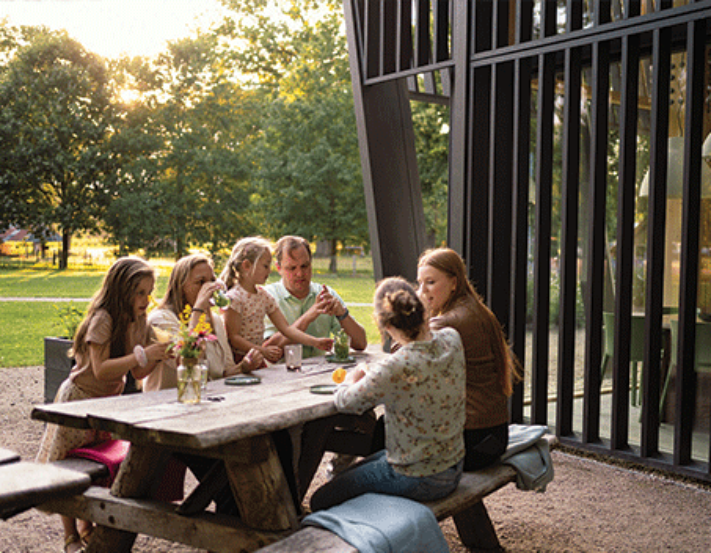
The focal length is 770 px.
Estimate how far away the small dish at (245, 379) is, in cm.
341.4
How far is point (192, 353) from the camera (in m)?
2.91
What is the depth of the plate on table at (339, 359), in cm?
411.7
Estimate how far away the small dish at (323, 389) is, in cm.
328.3
